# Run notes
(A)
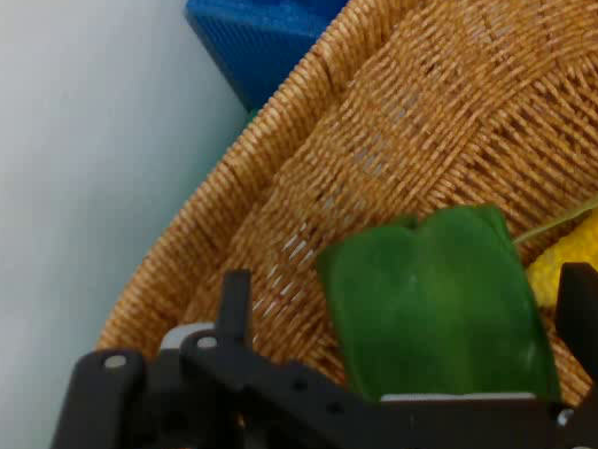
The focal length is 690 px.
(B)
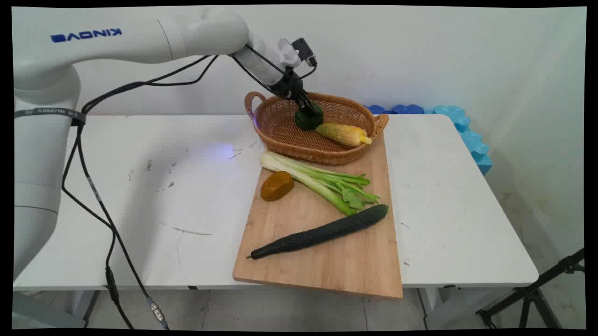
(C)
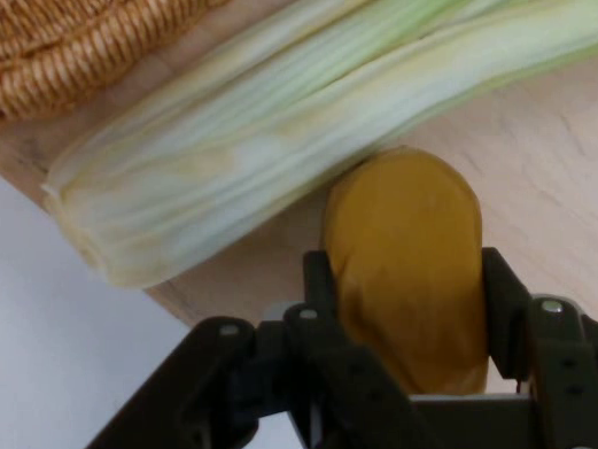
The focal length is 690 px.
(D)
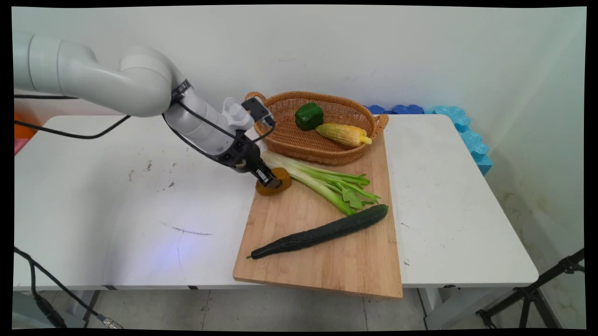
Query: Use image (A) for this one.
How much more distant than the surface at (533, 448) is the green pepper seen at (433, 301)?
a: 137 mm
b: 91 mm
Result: b: 91 mm
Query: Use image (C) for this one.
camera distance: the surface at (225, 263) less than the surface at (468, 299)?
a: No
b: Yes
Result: a: No
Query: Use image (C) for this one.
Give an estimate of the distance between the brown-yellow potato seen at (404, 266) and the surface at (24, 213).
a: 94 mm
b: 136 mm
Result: b: 136 mm
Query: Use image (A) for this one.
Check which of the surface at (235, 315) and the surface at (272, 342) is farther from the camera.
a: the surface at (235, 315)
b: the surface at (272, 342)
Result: b: the surface at (272, 342)
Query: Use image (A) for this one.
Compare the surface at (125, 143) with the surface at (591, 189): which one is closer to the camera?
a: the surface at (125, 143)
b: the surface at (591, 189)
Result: b: the surface at (591, 189)
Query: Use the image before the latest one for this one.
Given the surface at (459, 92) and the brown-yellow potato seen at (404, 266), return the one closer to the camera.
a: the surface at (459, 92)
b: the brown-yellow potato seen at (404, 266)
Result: b: the brown-yellow potato seen at (404, 266)
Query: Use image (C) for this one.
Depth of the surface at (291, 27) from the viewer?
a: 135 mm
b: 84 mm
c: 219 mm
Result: c: 219 mm
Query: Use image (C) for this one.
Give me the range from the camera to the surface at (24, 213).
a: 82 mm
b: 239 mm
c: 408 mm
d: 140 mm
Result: b: 239 mm
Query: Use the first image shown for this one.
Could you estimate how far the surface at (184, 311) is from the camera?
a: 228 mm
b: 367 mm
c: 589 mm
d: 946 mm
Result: a: 228 mm
